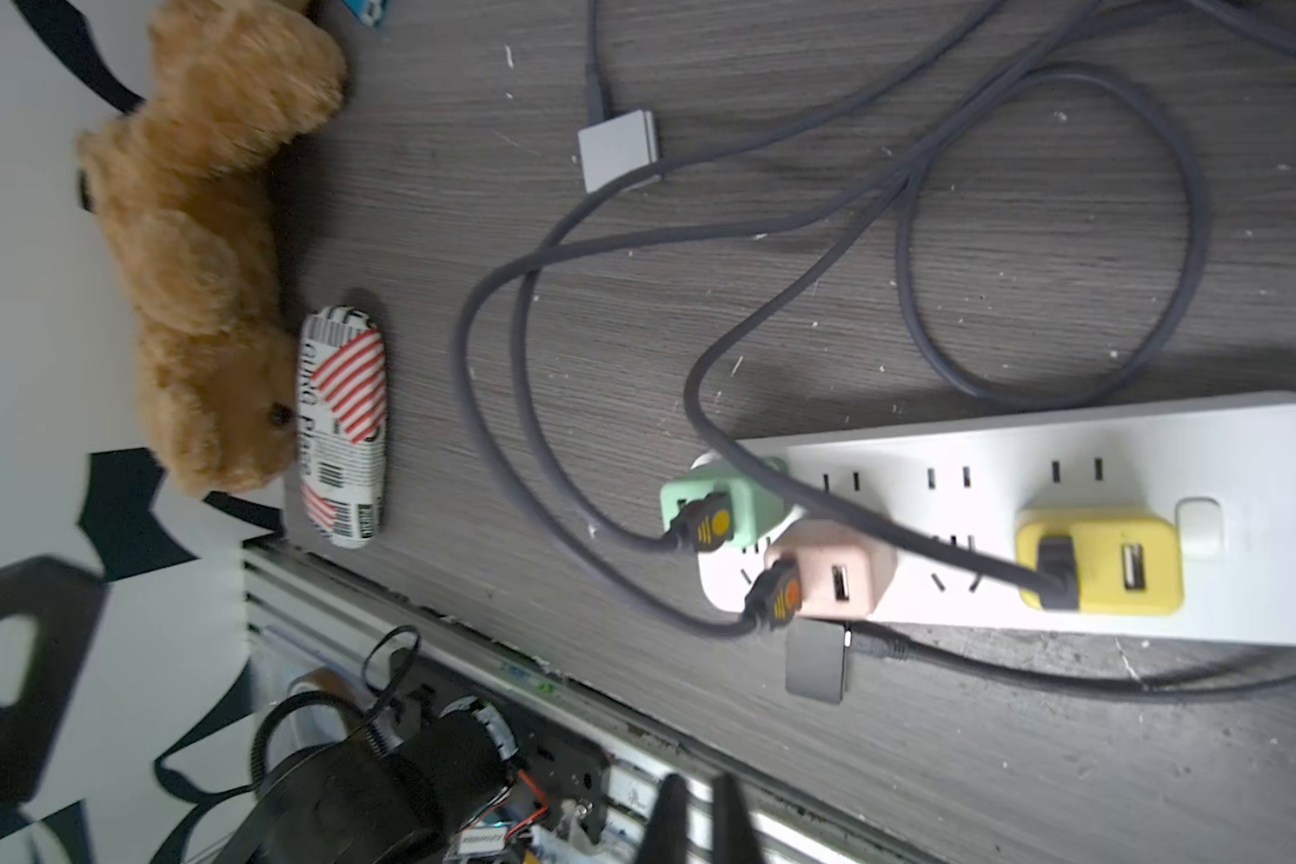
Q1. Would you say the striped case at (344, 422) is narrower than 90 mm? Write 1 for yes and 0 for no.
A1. 1

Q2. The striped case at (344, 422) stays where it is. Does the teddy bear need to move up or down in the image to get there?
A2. down

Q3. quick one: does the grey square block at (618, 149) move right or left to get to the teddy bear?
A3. left

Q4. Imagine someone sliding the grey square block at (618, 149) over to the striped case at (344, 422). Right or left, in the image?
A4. left

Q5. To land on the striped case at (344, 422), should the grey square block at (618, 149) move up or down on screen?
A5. down

